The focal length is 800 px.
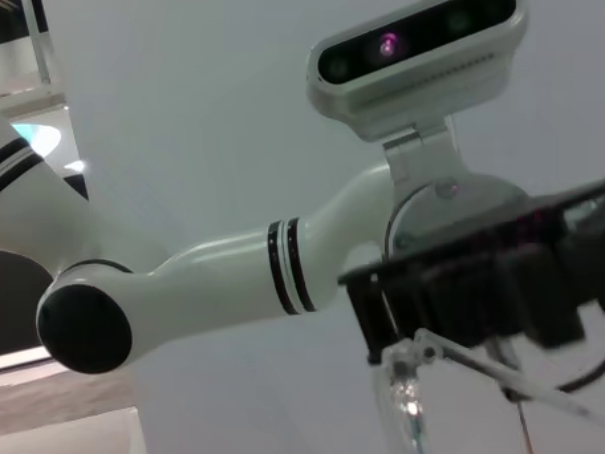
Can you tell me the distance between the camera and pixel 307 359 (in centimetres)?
83.0

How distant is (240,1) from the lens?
825 millimetres

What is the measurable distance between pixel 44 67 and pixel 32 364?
1895 mm

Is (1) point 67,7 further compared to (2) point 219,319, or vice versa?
(1) point 67,7

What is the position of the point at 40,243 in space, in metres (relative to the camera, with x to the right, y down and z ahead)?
(-0.163, 0.010, 0.497)

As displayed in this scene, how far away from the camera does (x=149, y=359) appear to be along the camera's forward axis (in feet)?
2.781

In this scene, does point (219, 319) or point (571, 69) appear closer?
point (219, 319)

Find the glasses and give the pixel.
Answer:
(407,406)

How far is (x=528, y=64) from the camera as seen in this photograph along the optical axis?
794 mm

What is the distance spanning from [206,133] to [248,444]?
0.327m

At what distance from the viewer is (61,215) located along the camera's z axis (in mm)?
501

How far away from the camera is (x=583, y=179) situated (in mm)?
793

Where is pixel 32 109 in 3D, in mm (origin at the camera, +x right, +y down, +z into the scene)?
(-1374, -598, 4044)

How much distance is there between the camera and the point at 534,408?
0.832 metres

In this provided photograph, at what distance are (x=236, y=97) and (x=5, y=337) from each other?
15.683ft

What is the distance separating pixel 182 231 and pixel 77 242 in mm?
333

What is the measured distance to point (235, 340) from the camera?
836 mm
